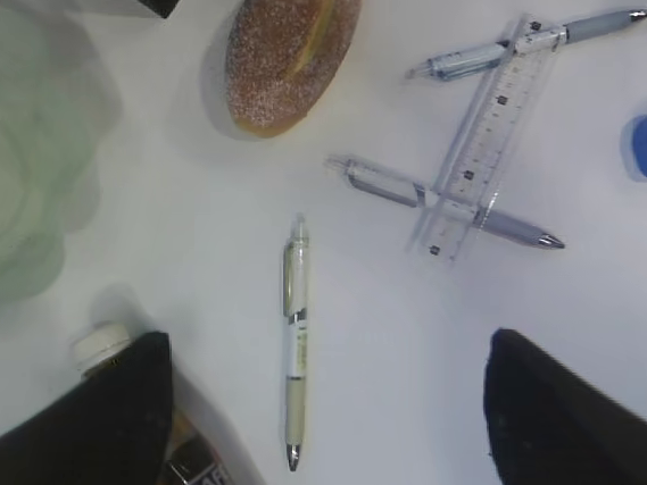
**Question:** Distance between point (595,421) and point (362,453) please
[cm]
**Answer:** That's roughly 28.0 centimeters.

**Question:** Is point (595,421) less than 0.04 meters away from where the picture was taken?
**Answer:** no

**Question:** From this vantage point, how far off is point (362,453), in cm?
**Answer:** It's roughly 34.4 centimeters from the lens.

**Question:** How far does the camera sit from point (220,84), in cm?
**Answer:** That's 35.7 centimeters.

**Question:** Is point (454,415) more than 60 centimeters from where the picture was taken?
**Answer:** no

